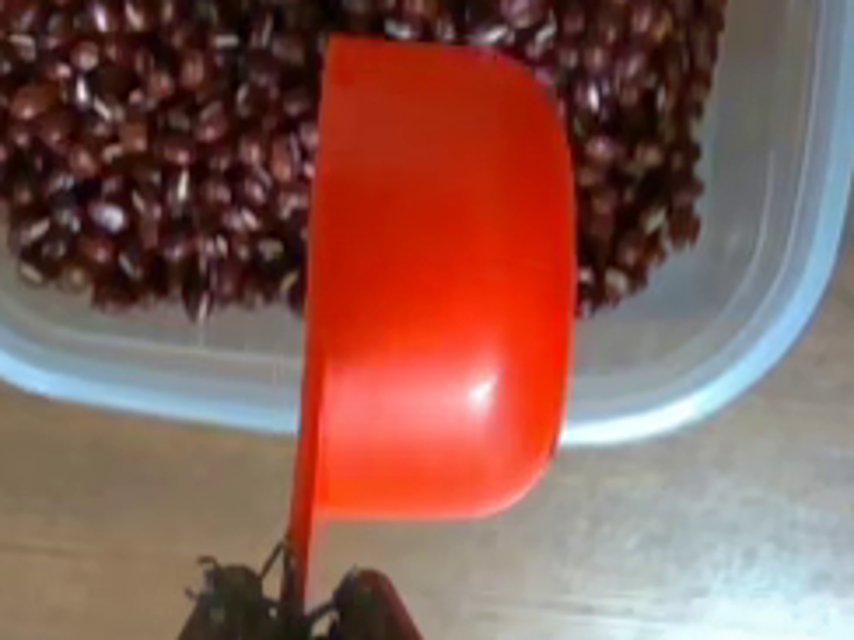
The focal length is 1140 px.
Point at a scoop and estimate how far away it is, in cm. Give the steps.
Location: (442, 267)
Edge pixels: (307, 316), (569, 334)
Size in pixels = sqrt((569 - 307)^2 + (334 - 316)^2) = 263 px
True size: about 2.5 cm
Depth = focal length * true size / size in pixels = 1140 * 2.5 / 263 = 10.8 cm
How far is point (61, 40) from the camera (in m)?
0.207
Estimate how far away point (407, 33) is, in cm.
20.5
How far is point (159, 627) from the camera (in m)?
0.281
